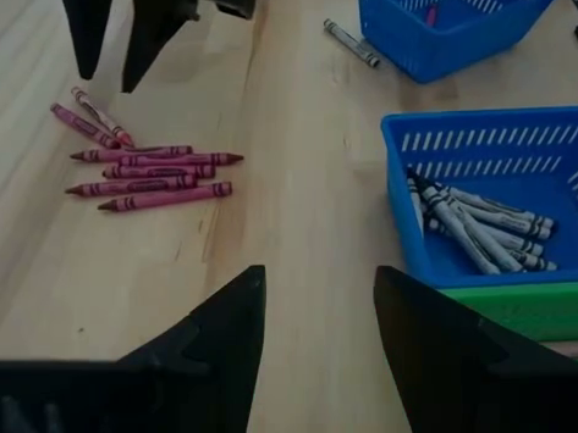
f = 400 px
Would moving right or moving left take the gripper away from the magenta-pink crayon located at (x=73, y=121)?
right
With the grey crayon located at (x=331, y=28) as reference, answer right or left: where is the blue tray located at (x=566, y=160) in the image?
right
The dark red crayon located at (x=220, y=189) is the target. Which way does the grey crayon located at (x=331, y=28) have to move in the image to reach it, right or left?
left
Would the gripper's fingertips be past the blue tray located at (x=566, y=160) after a 30 cm push forward? Answer yes or no.
yes
Should the gripper move up or down in the image if it needs to get away from the grey crayon located at (x=331, y=28)?
down
